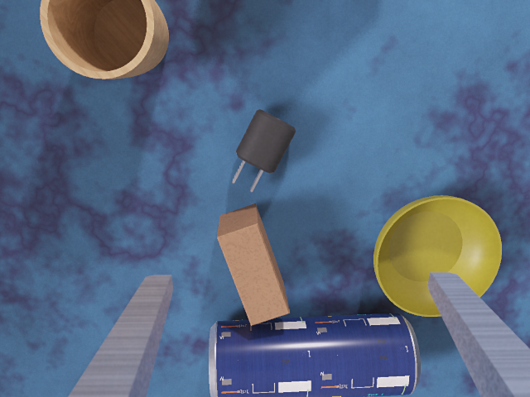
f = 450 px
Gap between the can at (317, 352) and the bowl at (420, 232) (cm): 0.4
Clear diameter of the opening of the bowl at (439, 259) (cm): 8.1
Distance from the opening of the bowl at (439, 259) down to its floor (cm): 2.2
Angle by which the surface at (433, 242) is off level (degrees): 0
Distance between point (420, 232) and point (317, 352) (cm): 10.8
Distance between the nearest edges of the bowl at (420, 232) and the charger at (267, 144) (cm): 8.0
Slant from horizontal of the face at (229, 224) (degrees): 90
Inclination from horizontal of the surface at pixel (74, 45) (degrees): 88
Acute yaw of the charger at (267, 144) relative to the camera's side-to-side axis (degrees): 62
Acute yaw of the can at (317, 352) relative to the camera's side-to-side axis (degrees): 1
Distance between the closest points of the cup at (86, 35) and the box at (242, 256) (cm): 10.0
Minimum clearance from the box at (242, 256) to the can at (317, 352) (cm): 1.0
